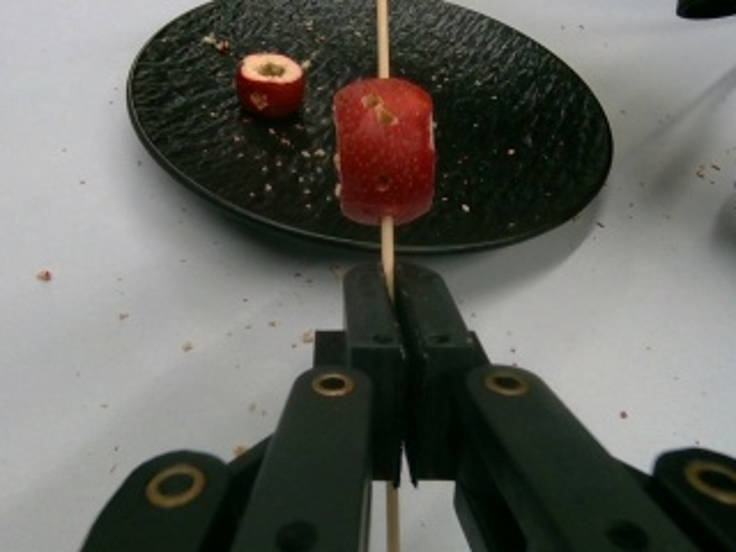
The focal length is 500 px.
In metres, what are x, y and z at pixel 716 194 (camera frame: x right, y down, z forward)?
(0.161, -0.038, 0.241)

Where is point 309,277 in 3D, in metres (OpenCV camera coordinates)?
(-0.021, 0.000, 0.174)

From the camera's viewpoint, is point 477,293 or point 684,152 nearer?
point 477,293

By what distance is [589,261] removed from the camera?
0.653 feet

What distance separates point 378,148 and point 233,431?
3.59 inches

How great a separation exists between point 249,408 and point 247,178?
83 millimetres

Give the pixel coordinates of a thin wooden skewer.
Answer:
(385,247)

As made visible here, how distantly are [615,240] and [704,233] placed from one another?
0.145ft

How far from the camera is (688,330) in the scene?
183 millimetres

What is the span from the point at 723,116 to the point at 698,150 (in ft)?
0.161

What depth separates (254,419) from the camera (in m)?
0.138

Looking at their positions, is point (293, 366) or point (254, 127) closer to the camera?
point (293, 366)

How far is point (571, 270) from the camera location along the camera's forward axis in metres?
0.194

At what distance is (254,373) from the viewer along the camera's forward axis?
5.79 inches

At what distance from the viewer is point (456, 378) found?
77 mm

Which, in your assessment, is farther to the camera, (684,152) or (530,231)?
(684,152)

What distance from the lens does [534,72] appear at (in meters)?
0.257

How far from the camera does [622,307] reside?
0.610 feet
